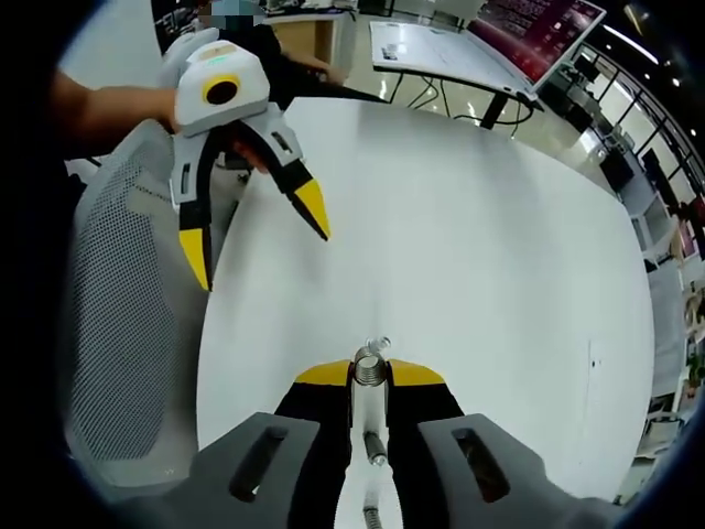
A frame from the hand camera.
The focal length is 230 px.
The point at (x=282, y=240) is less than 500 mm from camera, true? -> yes
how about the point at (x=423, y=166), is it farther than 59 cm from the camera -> no
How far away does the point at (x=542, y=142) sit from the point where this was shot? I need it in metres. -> I'd say 1.751 m.
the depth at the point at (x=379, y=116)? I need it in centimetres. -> The point at (x=379, y=116) sits about 36.9 cm away.
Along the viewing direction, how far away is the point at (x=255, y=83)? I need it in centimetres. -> The camera is 11.7 cm from the point at (x=255, y=83).
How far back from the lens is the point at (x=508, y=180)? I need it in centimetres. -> About 33.9 cm.
